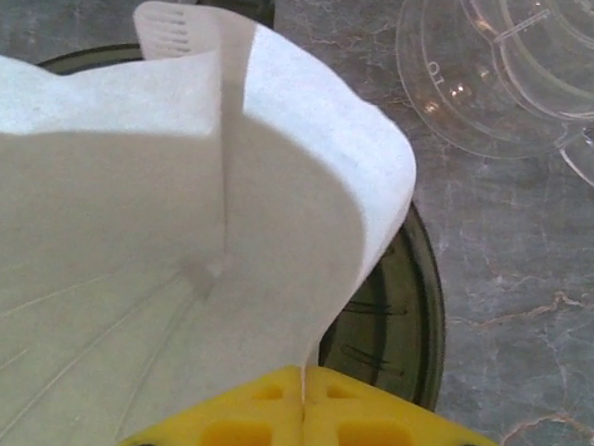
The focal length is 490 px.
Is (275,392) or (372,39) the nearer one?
(275,392)

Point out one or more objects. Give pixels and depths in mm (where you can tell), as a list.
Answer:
- clear dripper (553, 49)
- white paper coffee filter (127, 274): 123 mm
- dark smoked dripper (402, 325)

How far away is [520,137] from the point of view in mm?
248

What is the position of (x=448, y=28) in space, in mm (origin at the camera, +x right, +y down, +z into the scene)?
(76, -98, 241)

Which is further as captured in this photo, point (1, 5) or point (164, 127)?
point (1, 5)

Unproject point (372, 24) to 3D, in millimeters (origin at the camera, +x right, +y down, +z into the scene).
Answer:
(38, -100, 242)

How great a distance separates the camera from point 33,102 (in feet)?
0.26

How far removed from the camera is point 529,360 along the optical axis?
0.854ft

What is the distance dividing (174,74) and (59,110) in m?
0.02

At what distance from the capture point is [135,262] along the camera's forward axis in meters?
0.12

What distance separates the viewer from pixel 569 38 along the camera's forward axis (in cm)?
14.5

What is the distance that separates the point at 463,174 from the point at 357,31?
0.09 m

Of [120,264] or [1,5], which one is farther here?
[1,5]

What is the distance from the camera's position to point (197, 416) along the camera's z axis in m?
0.07

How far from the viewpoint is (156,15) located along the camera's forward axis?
8.3cm

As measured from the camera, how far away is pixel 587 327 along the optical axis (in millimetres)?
258

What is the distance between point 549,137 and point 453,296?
0.10 m

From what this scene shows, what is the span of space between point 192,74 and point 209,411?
0.05 metres
